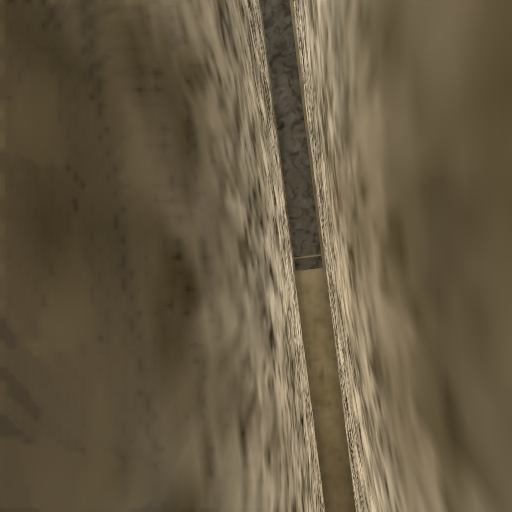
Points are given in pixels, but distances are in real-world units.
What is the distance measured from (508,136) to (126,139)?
0.295 ft

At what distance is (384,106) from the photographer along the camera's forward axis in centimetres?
10.3

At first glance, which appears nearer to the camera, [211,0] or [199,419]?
[199,419]

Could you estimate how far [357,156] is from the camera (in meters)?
0.162

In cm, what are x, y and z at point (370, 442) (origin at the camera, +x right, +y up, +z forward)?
(10.2, -16.6, 26.9)

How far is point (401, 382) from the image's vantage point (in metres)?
0.128

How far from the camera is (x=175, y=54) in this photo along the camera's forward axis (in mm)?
138

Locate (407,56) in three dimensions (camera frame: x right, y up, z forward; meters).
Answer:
(0.039, 0.052, 0.078)

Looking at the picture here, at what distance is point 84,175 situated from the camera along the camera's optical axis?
0.070 metres

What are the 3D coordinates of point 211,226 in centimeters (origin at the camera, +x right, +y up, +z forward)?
(-2.3, 1.5, 15.8)

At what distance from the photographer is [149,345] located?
0.088 metres

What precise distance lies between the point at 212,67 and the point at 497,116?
0.654ft

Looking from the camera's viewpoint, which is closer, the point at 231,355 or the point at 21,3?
the point at 21,3

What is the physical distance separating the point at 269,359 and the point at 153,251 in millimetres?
208

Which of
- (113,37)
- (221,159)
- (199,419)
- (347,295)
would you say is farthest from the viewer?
(347,295)

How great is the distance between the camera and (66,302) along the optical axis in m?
0.061

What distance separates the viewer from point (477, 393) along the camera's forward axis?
0.064 meters

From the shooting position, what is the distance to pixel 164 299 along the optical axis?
100mm

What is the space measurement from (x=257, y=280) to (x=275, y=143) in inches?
20.12

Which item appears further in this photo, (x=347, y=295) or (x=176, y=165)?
(x=347, y=295)

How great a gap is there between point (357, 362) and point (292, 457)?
0.477 feet

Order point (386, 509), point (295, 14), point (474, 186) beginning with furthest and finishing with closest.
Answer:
point (295, 14)
point (386, 509)
point (474, 186)

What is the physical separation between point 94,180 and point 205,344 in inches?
3.22
